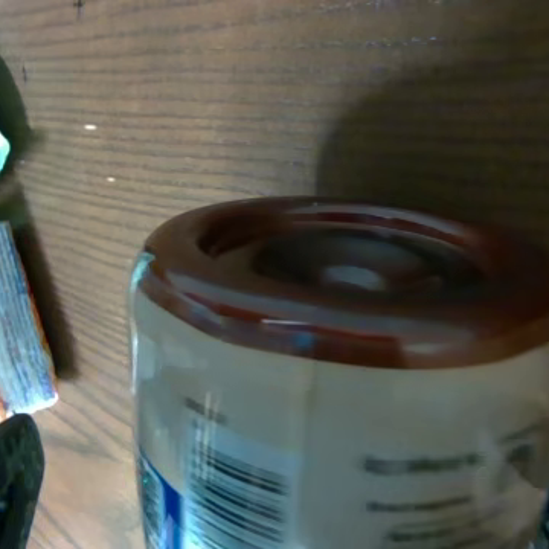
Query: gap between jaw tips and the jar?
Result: The jar is 48 mm away.
